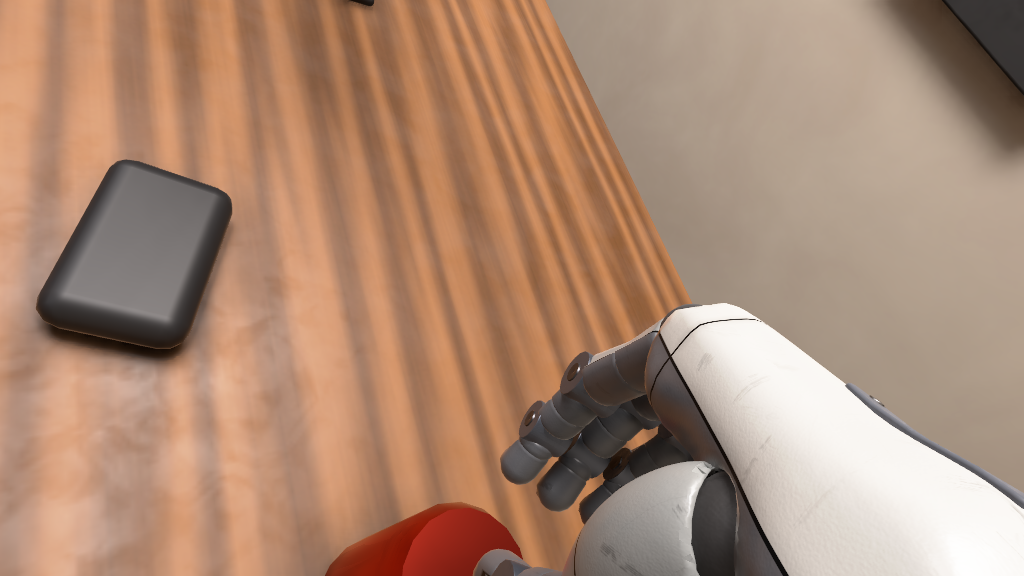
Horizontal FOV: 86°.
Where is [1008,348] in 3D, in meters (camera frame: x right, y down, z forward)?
(0.825, 0.101, 0.920)

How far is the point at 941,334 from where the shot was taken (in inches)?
39.03

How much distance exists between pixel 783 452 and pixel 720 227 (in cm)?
133.5

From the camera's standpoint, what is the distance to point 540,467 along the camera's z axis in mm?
189

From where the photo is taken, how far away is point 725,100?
1306mm

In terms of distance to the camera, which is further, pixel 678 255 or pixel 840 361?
pixel 678 255

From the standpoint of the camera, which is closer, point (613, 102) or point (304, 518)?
point (304, 518)

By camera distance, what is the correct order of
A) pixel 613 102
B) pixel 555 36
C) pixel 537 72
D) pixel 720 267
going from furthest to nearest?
pixel 613 102 > pixel 720 267 > pixel 555 36 > pixel 537 72

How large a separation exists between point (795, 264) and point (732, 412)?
123.4cm

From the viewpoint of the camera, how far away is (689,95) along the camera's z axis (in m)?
1.381

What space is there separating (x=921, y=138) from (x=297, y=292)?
1113 mm

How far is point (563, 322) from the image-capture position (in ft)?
1.871

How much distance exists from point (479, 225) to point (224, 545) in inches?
13.99

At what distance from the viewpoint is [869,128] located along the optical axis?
1.071 meters

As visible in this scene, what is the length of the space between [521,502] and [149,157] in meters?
0.389

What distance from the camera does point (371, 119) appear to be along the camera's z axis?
0.563m

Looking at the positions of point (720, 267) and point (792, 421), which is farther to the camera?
point (720, 267)

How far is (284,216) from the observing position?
1.487 feet

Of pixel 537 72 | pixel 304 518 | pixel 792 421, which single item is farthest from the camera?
pixel 537 72

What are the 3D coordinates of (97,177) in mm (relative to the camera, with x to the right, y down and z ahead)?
(-290, -77, 387)

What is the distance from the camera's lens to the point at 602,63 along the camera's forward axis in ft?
5.262

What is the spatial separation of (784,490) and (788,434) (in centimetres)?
1.0

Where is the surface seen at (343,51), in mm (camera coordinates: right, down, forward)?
(-179, -252, 590)
